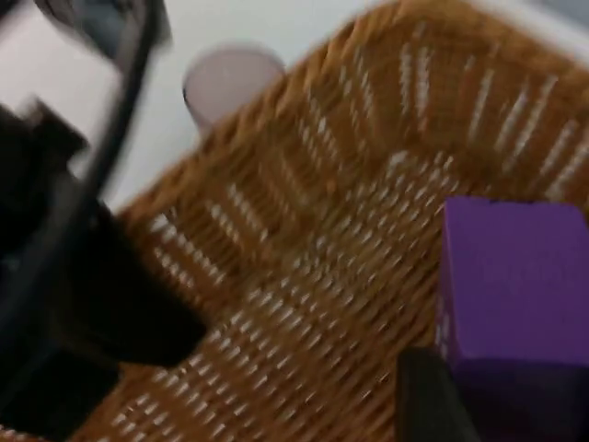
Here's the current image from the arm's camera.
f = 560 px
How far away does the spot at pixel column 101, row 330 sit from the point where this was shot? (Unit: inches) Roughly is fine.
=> 8 in
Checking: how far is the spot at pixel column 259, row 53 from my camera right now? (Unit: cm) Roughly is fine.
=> 39 cm
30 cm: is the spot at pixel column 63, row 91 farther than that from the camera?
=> yes
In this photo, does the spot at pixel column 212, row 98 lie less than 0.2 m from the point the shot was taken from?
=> no
